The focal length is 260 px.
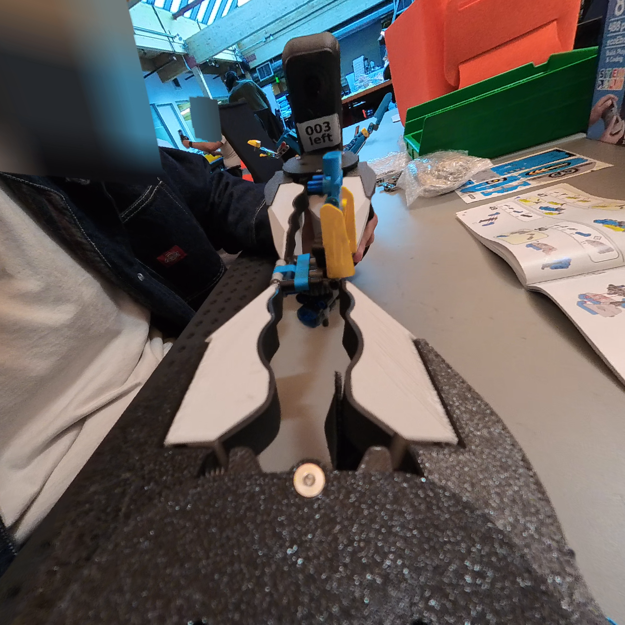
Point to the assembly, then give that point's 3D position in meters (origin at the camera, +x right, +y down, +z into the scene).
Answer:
[314,267], at (0.001, -0.027, 0.157)

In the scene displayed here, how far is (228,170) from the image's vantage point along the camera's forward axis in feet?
10.721

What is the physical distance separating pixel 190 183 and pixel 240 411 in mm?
469

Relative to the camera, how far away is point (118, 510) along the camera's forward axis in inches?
1.99

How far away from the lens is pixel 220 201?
0.452 m

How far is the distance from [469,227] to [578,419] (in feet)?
0.821

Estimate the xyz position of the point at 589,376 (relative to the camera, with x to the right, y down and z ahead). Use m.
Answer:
(0.173, 0.040, 0.164)

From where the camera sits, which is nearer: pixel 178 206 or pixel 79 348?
pixel 79 348

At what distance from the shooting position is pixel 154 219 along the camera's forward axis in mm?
370

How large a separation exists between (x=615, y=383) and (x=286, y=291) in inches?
7.99

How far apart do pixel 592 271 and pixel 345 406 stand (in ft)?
0.902

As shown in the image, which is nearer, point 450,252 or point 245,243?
point 450,252

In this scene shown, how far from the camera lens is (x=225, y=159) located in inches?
127.90

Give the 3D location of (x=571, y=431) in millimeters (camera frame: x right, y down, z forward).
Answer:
(144, 66, 146)

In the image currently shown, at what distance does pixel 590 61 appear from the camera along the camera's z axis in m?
0.383

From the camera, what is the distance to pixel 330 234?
132 millimetres

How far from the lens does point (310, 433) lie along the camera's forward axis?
0.194m

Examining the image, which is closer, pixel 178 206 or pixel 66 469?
pixel 66 469
